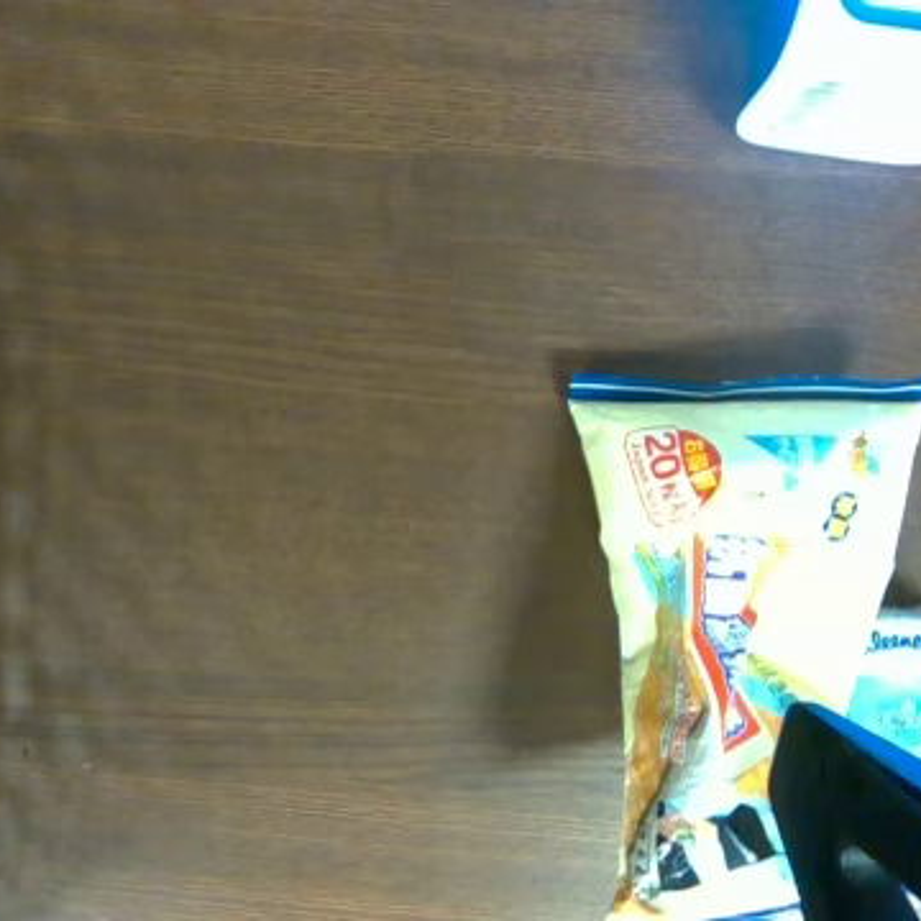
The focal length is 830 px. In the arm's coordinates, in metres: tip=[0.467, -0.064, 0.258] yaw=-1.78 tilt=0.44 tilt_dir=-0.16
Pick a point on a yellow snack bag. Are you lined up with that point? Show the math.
Yellow snack bag: pixel (745, 472)
Where the gripper would land: (387, 528)
Gap right in the picture ≈ 0.138 m
Gap up in the picture ≈ 0.027 m
Picture right, in the arm's axes = (cos(yaw), sin(yaw)) = (cos(-1.78), sin(-1.78)) = (-0.208, -0.978)
Picture up, in the arm's axes = (-sin(yaw), cos(yaw)) = (0.978, -0.208)
Move = gap right × picture right + gap up × picture up = 0.138 × (-0.208, -0.978) + 0.027 × (0.978, -0.208) = (-0.002, -0.141) m
Target = tip + move = (0.467, -0.064) + (-0.002, -0.141) = (0.465, -0.205) m
Distance to move = √((-0.002)² + (-0.141)²) = 0.141 m
Lined up (within 0.02 m)? 0.141 ≥ 0.02, so no
